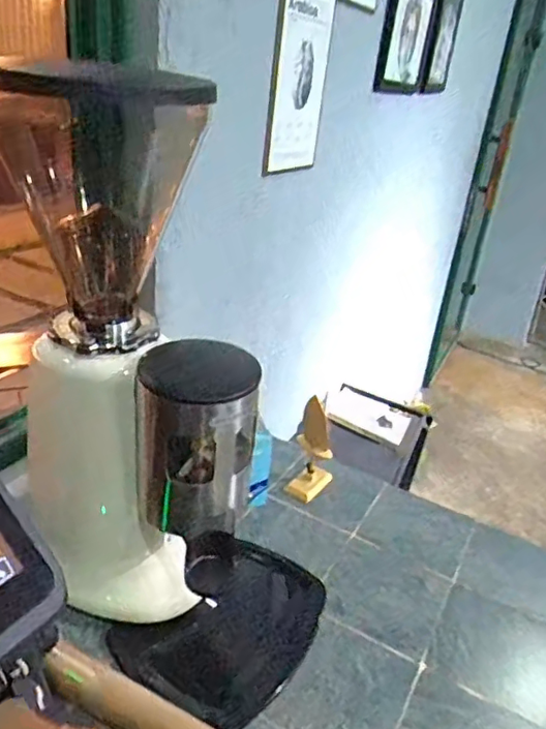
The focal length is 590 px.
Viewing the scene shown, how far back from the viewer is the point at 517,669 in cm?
69.7

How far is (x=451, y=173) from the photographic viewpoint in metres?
2.542

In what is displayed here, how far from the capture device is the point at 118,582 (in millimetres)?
698

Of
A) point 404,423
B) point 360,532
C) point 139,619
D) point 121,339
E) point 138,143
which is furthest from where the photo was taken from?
point 404,423

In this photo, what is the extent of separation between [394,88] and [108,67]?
1.025 meters

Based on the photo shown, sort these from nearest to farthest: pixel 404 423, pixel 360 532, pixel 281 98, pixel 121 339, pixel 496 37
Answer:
pixel 121 339 → pixel 360 532 → pixel 281 98 → pixel 404 423 → pixel 496 37

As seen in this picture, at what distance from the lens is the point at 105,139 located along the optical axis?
0.779 meters

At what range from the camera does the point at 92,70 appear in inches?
29.00

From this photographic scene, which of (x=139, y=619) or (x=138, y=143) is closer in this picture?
(x=139, y=619)

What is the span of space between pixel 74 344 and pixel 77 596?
0.301 m

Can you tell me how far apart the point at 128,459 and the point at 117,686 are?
8.74 inches

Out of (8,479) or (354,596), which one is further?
(354,596)

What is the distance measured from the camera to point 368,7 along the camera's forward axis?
47.28 inches

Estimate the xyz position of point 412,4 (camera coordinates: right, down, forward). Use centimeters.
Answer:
(32.7, -84.6, 138.0)

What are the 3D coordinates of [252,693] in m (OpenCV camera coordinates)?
(-0.022, 0.356, 0.645)

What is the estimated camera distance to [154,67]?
746 mm

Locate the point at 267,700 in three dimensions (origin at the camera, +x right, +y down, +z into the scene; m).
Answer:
(-0.006, 0.361, 0.639)

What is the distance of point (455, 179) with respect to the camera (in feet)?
8.601

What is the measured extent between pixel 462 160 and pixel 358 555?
2.320 metres

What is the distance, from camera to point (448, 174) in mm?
2525

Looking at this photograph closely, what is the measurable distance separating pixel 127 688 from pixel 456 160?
252.0 cm

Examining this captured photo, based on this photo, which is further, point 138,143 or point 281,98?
point 281,98

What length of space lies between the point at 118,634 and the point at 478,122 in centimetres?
263.2
